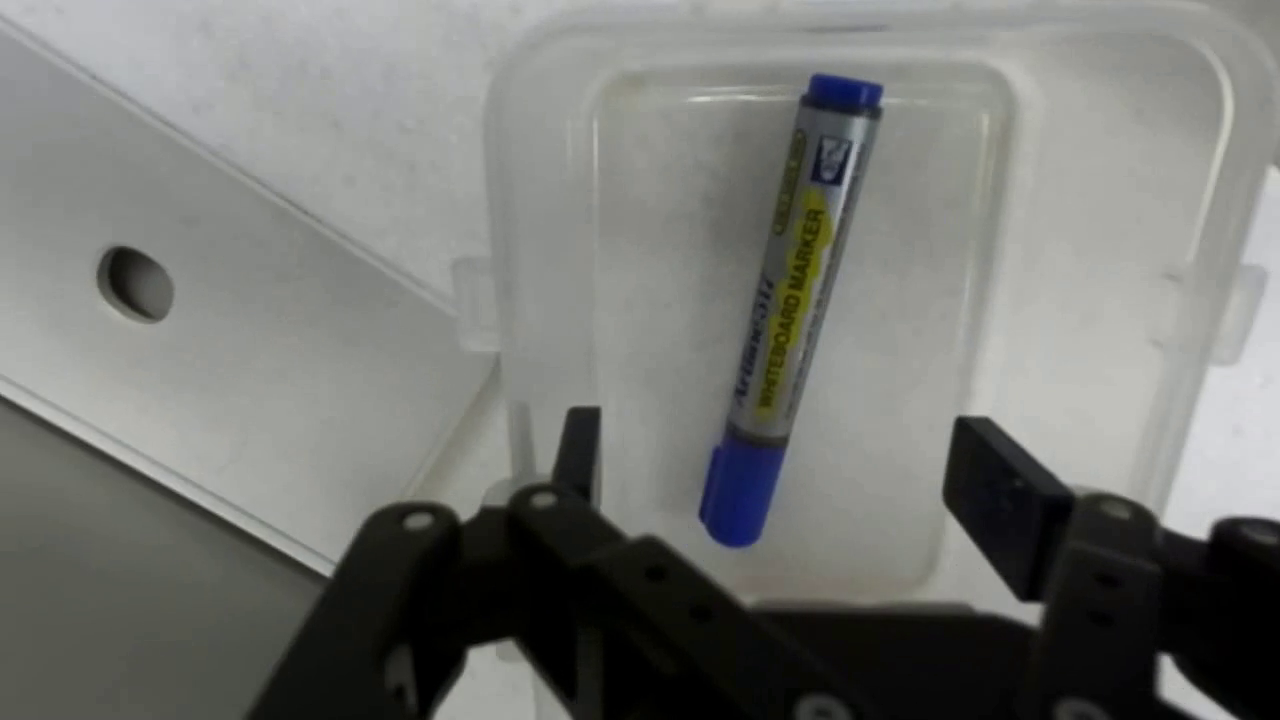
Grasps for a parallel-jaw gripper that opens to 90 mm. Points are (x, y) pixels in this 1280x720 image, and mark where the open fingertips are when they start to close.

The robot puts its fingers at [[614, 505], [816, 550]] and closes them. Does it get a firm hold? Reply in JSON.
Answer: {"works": false, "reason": "slips"}

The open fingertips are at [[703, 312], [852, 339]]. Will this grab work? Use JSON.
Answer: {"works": true}

